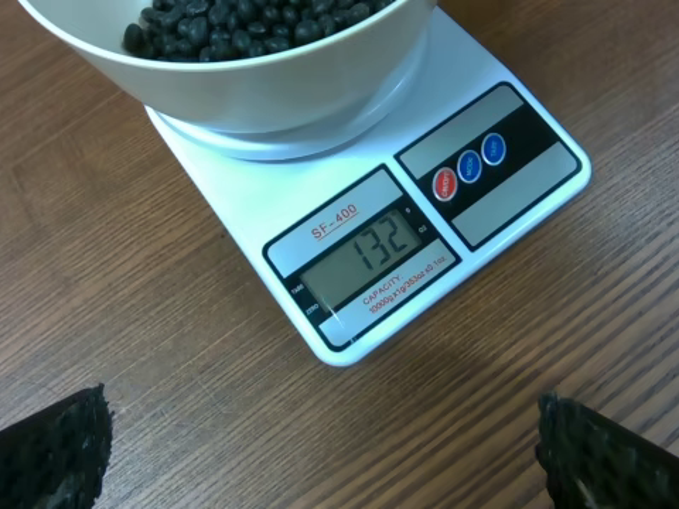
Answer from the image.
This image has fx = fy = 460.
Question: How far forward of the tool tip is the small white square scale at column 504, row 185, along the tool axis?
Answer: 0.126 m

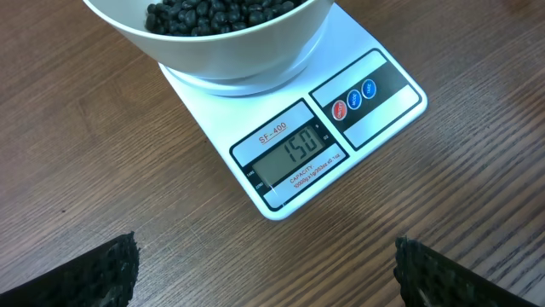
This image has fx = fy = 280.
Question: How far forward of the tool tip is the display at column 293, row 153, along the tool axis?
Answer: 0.106 m

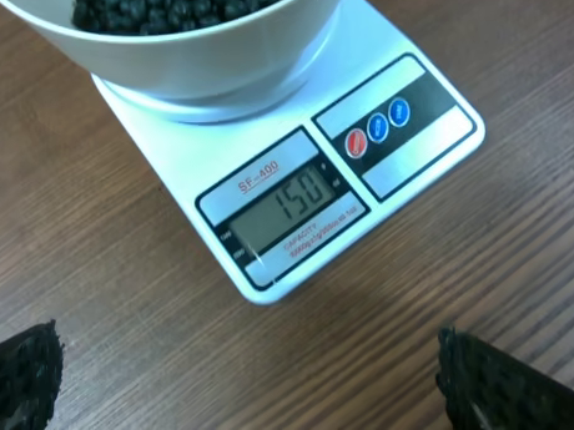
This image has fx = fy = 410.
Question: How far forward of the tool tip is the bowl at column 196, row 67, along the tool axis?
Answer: 0.085 m

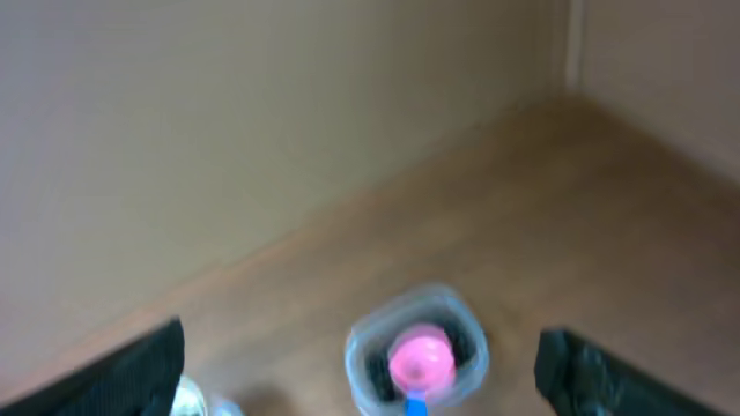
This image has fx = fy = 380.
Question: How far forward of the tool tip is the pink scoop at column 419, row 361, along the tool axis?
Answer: 0.257 m

